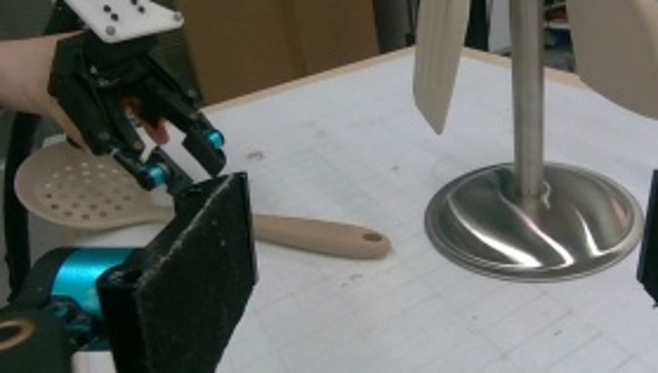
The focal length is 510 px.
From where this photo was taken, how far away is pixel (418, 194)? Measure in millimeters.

404 millimeters

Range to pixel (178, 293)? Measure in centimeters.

7.4 centimeters

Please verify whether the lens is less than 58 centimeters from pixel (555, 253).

Yep

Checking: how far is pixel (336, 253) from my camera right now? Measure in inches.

13.9 inches

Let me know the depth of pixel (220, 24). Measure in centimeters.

193.2 centimeters

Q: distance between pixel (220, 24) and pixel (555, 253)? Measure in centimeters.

182.7 centimeters

